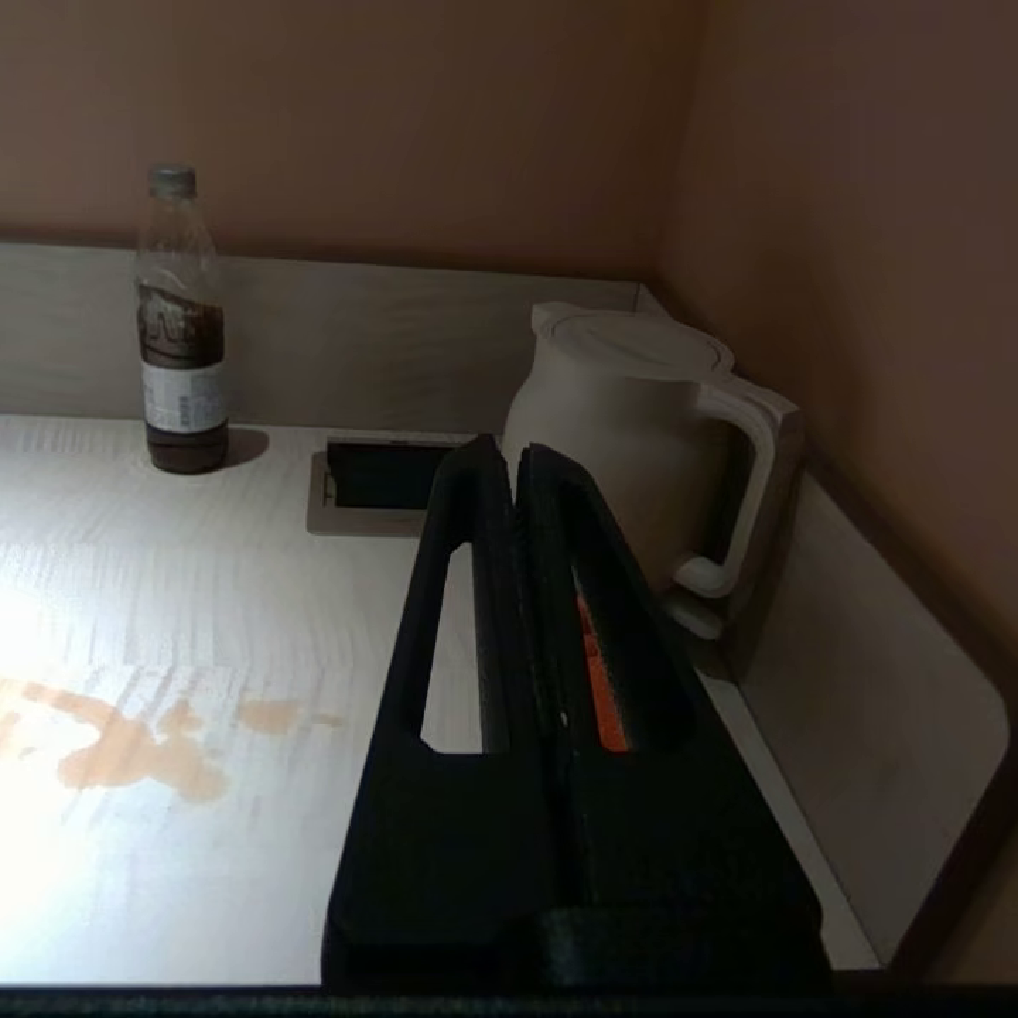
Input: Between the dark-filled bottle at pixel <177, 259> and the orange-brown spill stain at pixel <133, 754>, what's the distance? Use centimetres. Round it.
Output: 34 centimetres.
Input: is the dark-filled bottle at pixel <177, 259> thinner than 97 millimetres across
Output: Yes.
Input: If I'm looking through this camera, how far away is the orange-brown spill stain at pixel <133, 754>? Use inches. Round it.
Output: 18 inches.
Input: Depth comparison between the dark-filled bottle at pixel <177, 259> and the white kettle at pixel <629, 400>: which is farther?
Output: The dark-filled bottle.
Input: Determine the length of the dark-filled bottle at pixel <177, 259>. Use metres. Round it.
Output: 0.22 metres.
